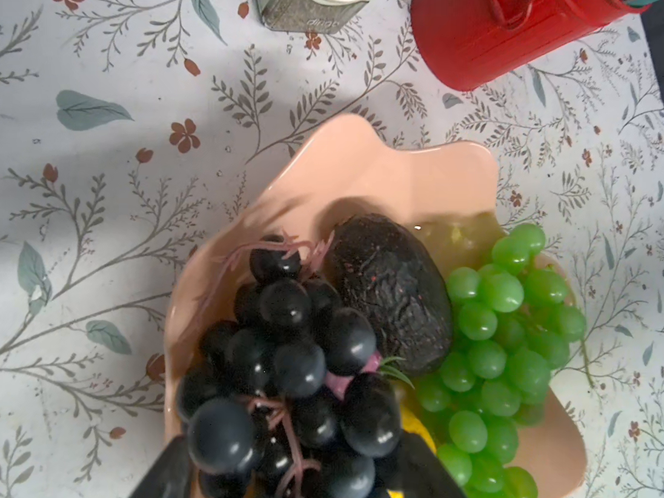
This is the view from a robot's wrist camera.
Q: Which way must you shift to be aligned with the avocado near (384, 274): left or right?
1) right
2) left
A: 1) right
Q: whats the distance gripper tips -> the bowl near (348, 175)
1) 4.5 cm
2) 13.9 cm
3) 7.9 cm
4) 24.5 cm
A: 2) 13.9 cm
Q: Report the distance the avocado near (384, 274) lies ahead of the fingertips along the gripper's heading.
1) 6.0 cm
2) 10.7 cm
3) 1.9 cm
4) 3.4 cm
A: 2) 10.7 cm
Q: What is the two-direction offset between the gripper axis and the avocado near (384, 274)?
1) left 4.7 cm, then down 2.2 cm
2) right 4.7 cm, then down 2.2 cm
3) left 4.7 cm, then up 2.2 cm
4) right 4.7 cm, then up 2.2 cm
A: 2) right 4.7 cm, then down 2.2 cm
